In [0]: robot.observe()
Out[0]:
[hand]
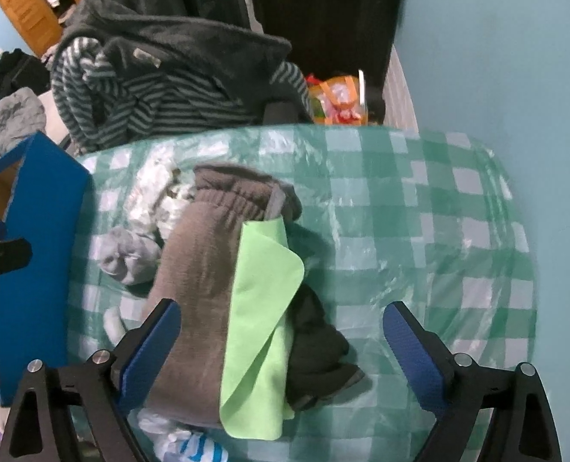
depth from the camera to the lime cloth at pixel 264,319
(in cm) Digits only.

16.8

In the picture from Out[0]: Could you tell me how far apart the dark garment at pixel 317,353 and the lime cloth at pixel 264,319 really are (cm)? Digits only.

4.5

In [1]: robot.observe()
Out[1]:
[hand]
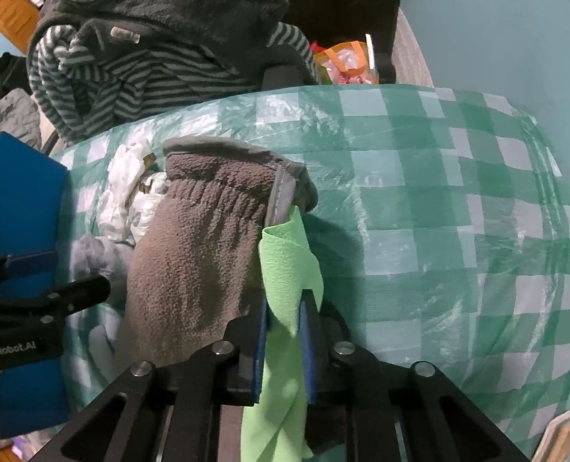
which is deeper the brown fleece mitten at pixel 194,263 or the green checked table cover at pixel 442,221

green checked table cover

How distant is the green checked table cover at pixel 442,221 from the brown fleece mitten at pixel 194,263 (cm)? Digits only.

15.6

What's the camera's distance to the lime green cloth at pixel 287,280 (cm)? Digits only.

10.8

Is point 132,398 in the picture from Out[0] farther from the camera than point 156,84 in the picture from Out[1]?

no

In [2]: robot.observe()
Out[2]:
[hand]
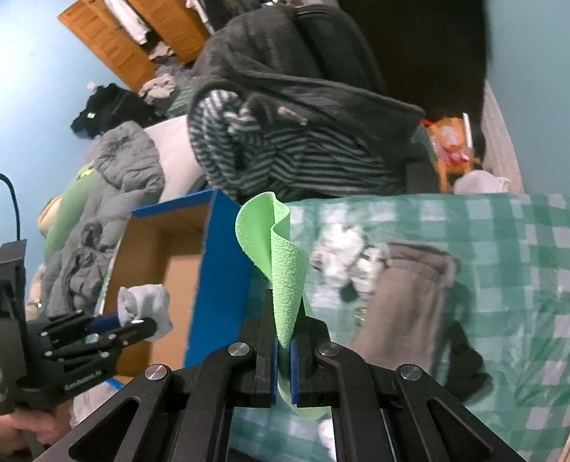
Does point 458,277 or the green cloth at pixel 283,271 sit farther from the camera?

point 458,277

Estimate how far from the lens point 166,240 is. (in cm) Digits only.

50.8

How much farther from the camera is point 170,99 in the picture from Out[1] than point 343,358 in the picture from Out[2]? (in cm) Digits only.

32.3

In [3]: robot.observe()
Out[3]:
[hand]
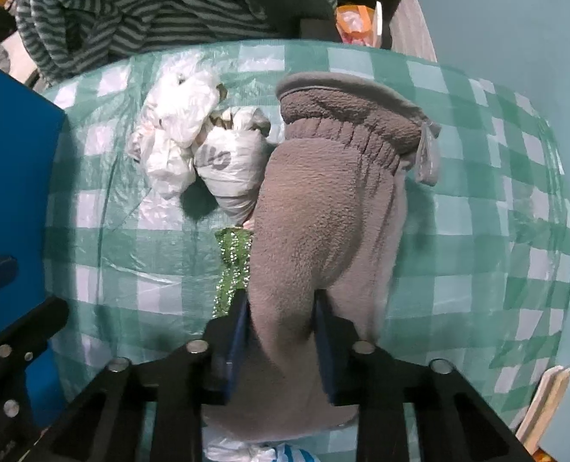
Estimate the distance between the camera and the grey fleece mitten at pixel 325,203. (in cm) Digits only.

9.8

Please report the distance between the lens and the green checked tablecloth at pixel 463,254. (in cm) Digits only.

16.5

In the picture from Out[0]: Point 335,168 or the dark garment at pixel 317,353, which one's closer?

dark garment at pixel 317,353

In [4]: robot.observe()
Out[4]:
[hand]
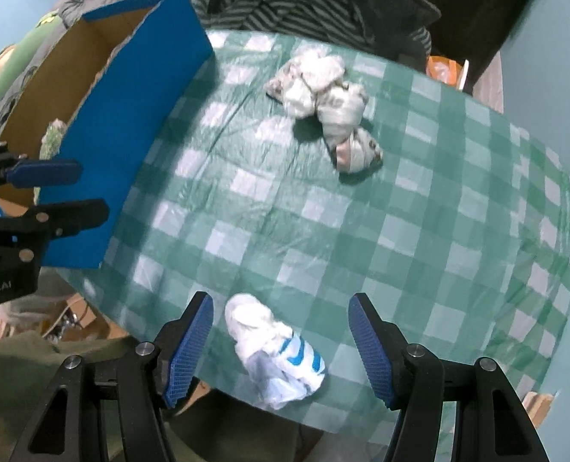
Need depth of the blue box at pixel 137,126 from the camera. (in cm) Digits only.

22.5

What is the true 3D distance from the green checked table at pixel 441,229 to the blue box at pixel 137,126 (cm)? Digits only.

31.1

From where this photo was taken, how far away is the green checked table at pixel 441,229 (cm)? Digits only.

21.2

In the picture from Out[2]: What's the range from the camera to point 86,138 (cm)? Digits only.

171.1

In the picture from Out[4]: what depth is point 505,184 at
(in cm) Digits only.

20.9

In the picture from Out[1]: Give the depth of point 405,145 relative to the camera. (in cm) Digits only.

17.4

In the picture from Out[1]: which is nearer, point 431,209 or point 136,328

point 136,328

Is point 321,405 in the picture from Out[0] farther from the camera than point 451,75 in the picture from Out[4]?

no

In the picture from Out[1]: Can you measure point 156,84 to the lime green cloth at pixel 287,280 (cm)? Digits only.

45.2

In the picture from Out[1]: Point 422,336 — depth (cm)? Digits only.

14.2

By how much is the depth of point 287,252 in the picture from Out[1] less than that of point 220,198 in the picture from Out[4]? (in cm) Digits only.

13.1

